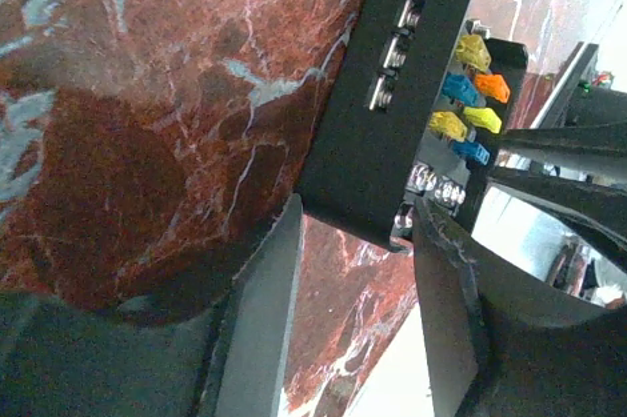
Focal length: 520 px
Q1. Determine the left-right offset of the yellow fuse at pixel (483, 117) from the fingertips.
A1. 5.1 cm to the right

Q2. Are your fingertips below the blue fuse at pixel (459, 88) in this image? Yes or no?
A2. Yes

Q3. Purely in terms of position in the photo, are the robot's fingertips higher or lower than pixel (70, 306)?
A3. Higher

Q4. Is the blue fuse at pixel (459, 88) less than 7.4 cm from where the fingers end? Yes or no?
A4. Yes

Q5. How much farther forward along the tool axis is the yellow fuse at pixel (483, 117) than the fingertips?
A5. Approx. 4.3 cm

